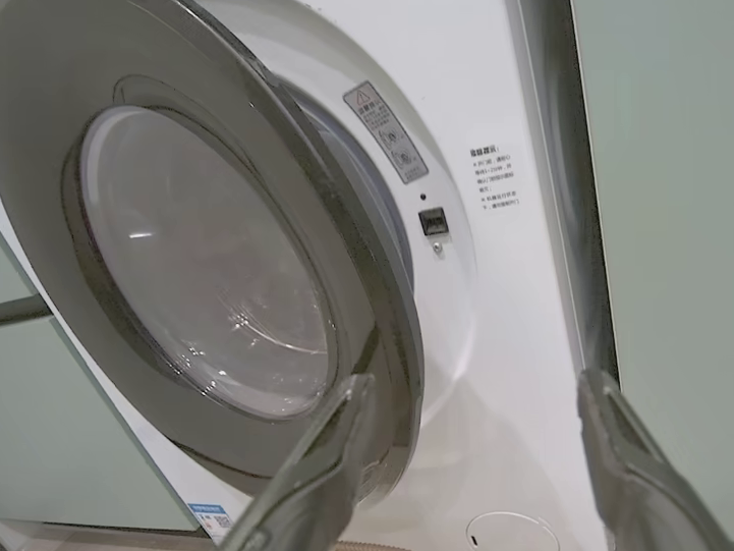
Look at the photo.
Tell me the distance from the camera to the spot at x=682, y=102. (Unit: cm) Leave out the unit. 30.5
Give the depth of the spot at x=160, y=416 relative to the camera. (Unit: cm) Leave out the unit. 62.1
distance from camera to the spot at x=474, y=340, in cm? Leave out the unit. 44.1
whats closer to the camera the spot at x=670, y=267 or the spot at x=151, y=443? spot at x=670, y=267
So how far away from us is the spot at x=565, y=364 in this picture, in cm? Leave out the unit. 41.5
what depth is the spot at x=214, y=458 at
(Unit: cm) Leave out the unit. 59.8
